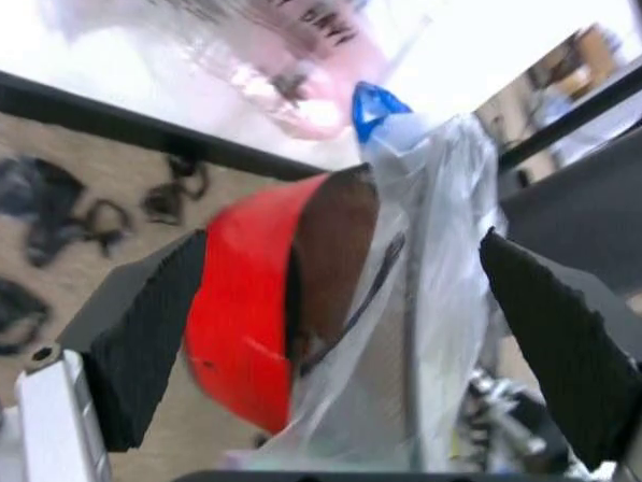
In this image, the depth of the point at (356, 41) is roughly 37.1 centimeters.
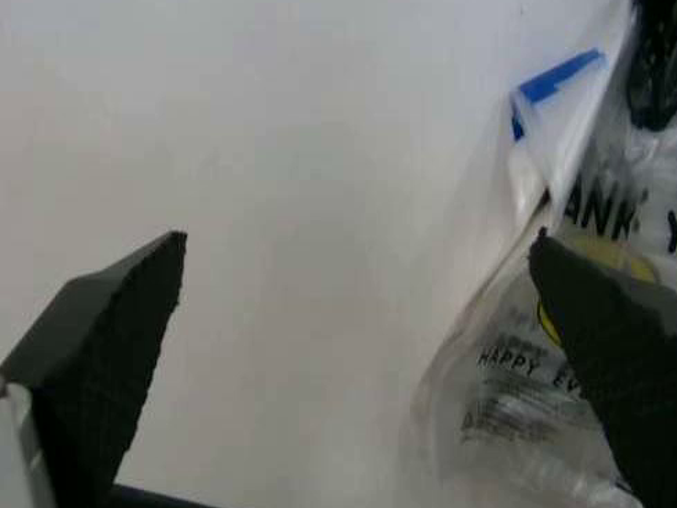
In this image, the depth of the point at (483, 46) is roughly 42.4 centimeters.
